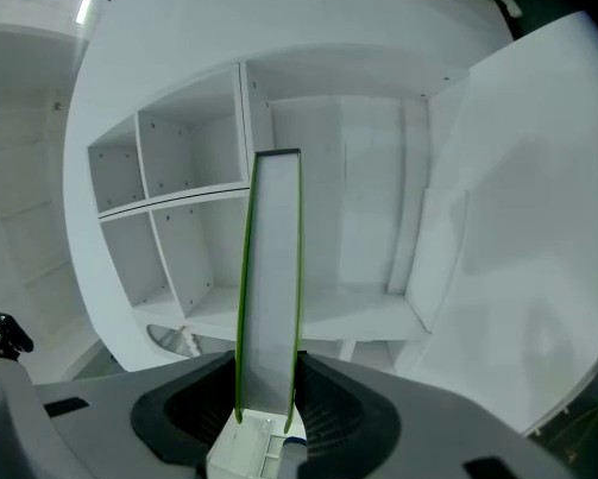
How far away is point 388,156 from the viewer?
0.567 metres

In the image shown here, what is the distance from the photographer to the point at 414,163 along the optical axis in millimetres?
547

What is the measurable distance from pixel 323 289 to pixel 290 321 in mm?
663

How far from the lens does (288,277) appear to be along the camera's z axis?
10.1cm

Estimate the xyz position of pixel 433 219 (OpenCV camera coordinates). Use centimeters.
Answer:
(42.4, -7.0, 52.0)

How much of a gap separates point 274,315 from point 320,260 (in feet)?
2.009

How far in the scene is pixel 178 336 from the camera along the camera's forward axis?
563 millimetres

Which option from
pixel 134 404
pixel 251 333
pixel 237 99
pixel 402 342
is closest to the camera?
pixel 134 404

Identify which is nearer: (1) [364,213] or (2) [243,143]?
(2) [243,143]

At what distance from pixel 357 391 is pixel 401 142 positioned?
69.9 centimetres

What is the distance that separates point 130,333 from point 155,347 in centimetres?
94.5

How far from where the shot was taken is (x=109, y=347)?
1265 millimetres

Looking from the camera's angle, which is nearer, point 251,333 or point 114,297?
point 251,333

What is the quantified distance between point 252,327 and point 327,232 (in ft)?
1.940

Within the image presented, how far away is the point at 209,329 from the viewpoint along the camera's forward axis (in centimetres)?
51.1

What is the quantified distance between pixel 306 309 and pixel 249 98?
0.629 m

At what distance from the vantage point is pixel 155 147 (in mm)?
407

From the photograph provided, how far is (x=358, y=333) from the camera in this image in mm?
493

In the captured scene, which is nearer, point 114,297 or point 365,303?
point 365,303

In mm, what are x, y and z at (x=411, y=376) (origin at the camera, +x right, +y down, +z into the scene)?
(418, 460, 491)

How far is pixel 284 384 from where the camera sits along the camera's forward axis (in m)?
0.079

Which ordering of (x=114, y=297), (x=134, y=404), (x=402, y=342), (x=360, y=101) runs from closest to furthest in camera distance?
(x=134, y=404) < (x=360, y=101) < (x=402, y=342) < (x=114, y=297)

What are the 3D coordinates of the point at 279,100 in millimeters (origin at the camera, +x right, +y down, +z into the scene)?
(-48, -465, 528)
